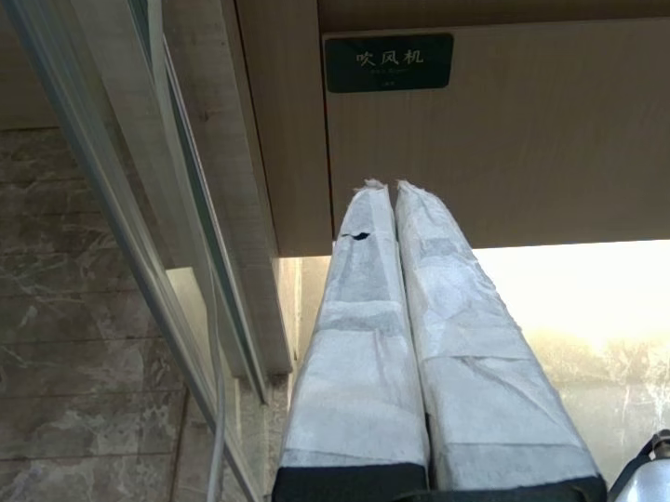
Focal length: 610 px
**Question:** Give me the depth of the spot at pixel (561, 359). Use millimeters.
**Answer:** 828 mm

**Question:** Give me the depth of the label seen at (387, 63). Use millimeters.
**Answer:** 470 mm

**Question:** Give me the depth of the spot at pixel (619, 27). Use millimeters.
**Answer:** 457 mm

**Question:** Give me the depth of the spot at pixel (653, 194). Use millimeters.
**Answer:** 606 mm

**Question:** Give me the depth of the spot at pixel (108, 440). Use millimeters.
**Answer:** 717 mm

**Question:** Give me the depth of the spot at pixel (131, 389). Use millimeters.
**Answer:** 763 mm

